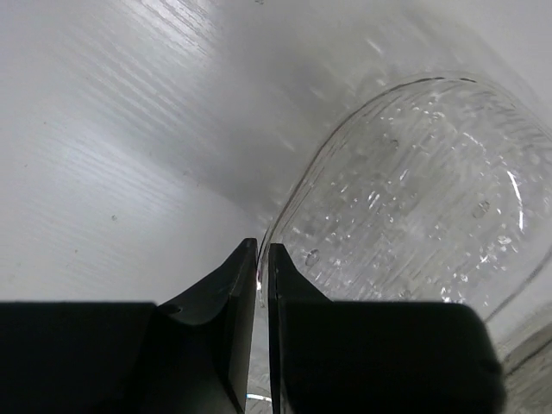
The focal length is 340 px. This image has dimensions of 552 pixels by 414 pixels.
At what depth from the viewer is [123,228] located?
163 mm

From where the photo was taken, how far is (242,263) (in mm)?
112

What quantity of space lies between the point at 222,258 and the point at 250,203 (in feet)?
0.11

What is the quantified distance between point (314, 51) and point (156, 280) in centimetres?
13.5

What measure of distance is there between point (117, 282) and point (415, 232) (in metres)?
0.16

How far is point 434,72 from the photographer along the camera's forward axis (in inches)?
5.56

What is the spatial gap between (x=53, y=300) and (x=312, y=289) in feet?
0.52

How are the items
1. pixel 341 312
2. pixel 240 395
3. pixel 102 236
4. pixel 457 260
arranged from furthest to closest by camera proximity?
pixel 457 260 → pixel 102 236 → pixel 240 395 → pixel 341 312

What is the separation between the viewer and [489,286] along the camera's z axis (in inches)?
7.89

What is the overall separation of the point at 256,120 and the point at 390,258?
103 mm

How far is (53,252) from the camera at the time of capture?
6.50 inches

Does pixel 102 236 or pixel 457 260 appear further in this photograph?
pixel 457 260

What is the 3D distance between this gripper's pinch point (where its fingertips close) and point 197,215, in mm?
37

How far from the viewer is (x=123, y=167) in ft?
0.49

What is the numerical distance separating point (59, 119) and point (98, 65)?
0.093 feet

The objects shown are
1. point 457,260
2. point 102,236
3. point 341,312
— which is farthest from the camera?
point 457,260

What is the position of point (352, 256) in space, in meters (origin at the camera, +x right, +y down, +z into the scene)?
(0.041, 0.025, 0.181)

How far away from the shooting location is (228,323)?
0.217 feet

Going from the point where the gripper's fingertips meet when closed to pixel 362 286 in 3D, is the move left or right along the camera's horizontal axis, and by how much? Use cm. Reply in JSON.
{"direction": "right", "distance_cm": 5.5}

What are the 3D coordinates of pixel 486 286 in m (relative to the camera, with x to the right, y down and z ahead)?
(0.125, 0.046, 0.200)

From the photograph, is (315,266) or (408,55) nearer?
(408,55)

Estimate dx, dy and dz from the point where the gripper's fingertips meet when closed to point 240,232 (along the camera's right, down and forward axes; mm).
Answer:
(-12, -6, 20)

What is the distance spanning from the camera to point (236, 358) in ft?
0.25

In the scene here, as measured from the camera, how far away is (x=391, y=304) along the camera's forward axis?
3.4 cm

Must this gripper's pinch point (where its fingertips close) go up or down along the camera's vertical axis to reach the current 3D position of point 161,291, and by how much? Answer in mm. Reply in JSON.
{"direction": "down", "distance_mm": 27}

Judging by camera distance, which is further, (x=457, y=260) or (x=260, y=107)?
(x=457, y=260)

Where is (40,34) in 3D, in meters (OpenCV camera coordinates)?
(-0.087, -0.065, 0.123)
